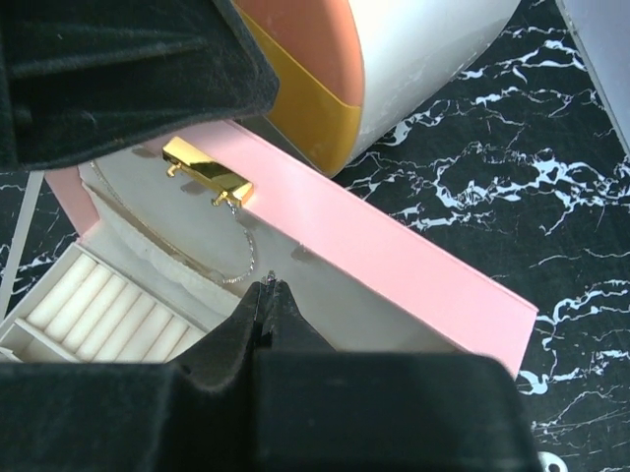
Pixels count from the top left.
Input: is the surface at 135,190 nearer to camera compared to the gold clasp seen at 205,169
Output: No.
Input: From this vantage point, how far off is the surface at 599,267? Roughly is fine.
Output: 42 cm.
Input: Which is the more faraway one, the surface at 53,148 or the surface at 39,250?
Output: The surface at 39,250.
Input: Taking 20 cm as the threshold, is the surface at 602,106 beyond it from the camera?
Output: Yes.
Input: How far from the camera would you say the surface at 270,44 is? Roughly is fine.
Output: 25 cm.
